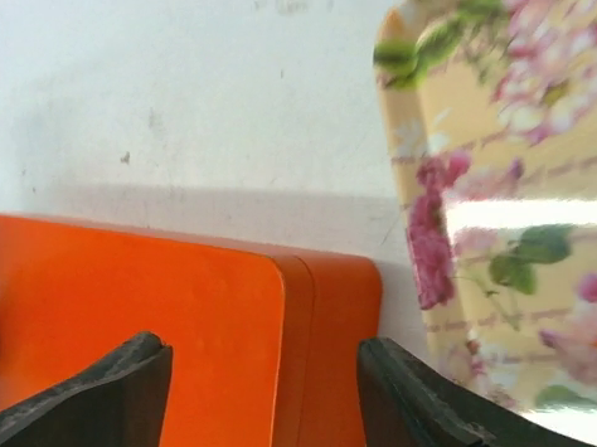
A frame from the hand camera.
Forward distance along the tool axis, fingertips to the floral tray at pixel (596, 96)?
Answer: 3.2 inches.
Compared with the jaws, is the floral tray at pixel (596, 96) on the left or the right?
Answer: Easy: right.
